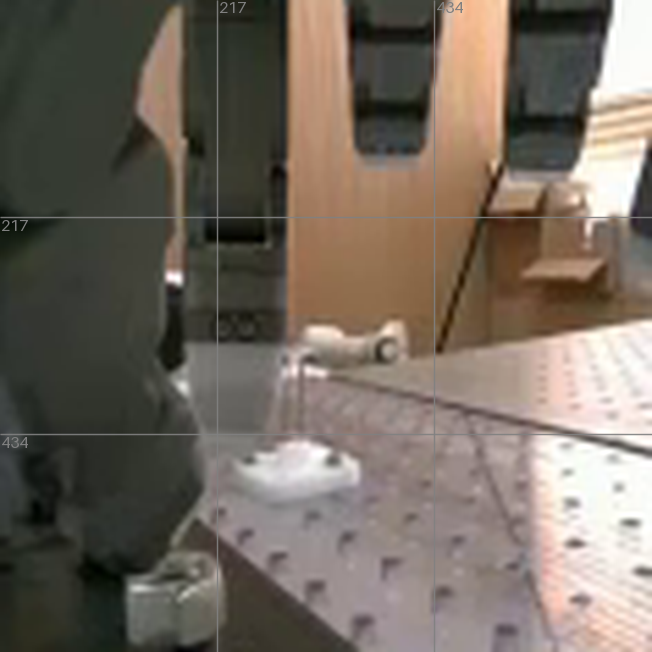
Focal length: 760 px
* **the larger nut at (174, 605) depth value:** 139 millimetres
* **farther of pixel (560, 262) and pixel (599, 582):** pixel (560, 262)
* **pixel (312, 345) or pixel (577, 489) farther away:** pixel (312, 345)
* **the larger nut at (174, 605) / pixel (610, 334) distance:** 589 millimetres
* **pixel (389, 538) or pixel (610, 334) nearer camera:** pixel (389, 538)
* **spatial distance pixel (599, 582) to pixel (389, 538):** 66 millimetres
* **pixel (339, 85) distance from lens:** 3119 millimetres
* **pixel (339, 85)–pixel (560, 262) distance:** 1062 millimetres
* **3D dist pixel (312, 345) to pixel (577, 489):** 2484 millimetres
